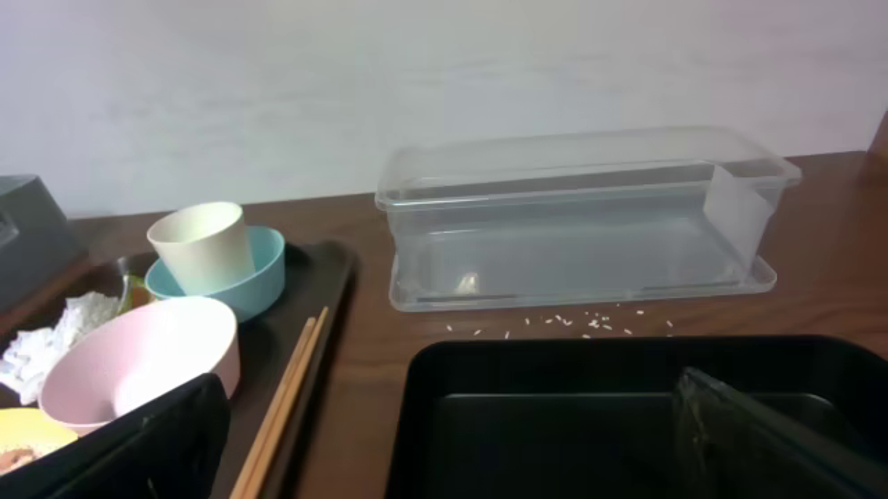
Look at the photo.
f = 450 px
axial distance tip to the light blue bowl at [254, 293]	25.9 cm
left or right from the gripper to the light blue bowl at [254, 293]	Left
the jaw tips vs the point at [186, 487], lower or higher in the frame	Higher
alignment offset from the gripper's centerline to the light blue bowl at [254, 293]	Left by 16.0 cm and down by 12.3 cm
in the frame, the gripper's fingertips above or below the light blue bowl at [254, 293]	Below
